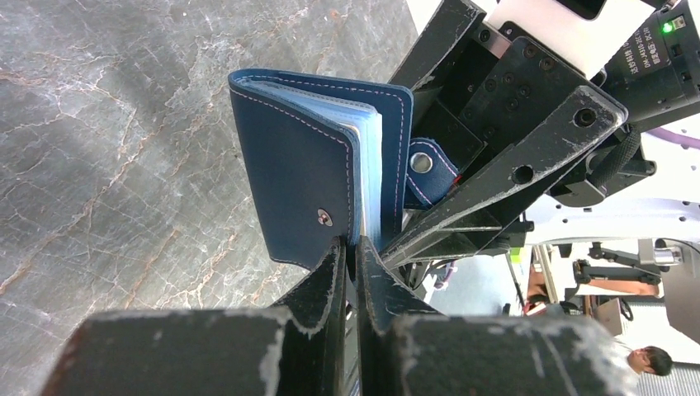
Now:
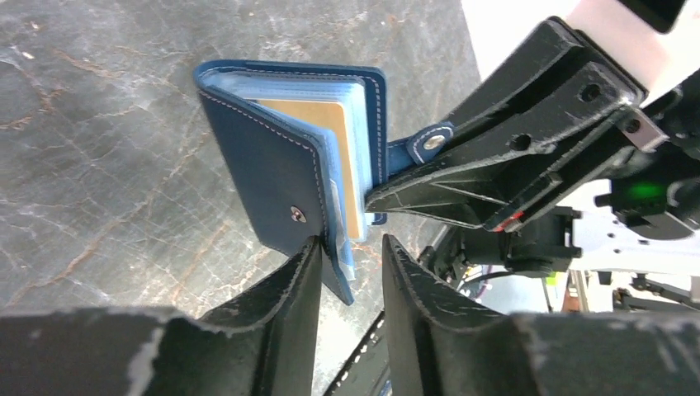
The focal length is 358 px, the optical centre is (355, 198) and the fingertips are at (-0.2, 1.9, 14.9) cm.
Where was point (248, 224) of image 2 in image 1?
[200, 228]
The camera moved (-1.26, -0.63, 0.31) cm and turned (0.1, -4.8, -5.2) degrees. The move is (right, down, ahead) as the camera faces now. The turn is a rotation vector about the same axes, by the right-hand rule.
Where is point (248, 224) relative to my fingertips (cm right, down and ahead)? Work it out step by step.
Same point in image 1: (200, 228)
Lens distortion: small
Corrected for the turn = (200, 228) rotated by (-0.1, 4.8, 5.2) degrees = (232, 215)
Parallax in x = 232 - 248 = -16 px
Pixels from centre = 232 - 355 = -123 px
Depth = (focal length × move right - pixels from centre × move ahead) / parallax = (358 × (-1.26) - (-123) × 0.31) / (-16) = (-451.08 - (-38.13)) / (-16) = -412.95 / (-16) = 25.8 cm
Right of the camera = (x - centre x) × depth / focal length = (248 - 355) × 25.8 / 358 = -7.7 cm
Down from the camera = (y - centre y) × depth / focal length = (224 - 198) × 25.8 / 358 = 1.9 cm
Offset = (right, down, depth) - fingertips = (-7.7, 1.9, 25.8) - (-0.2, 1.9, 14.9) = (-7.5, 0.0, 10.9) cm
Between the fingers? no
